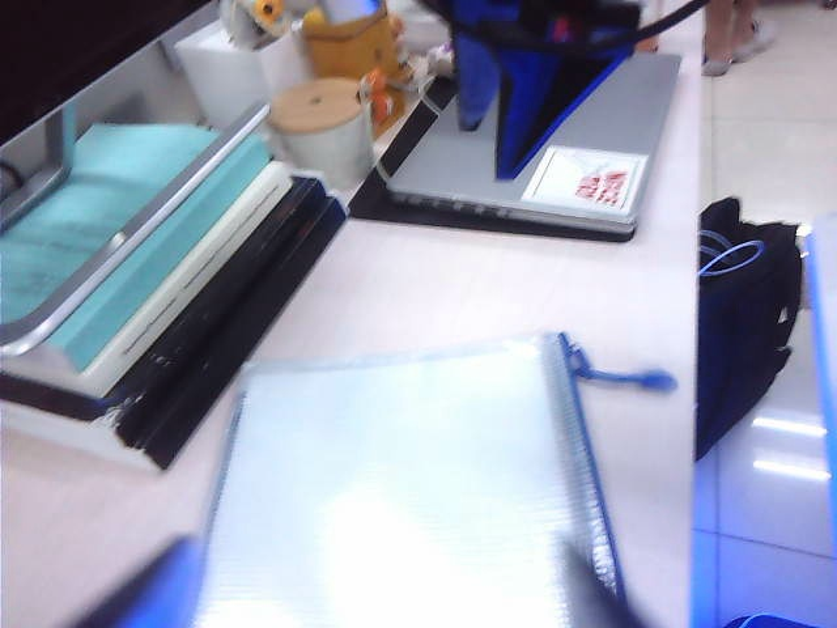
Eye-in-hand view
Operator: Along the gripper's pointing direction, would the file bag at (407,491) lie beyond a 30 centimetres advance? Format: JSON
Robot: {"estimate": false}
